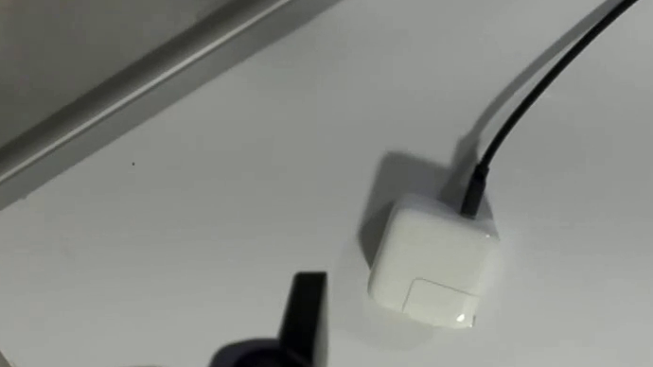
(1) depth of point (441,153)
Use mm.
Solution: 295 mm
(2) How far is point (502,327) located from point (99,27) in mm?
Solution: 222 mm
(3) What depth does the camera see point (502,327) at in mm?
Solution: 302 mm
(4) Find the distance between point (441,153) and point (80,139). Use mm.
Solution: 160 mm
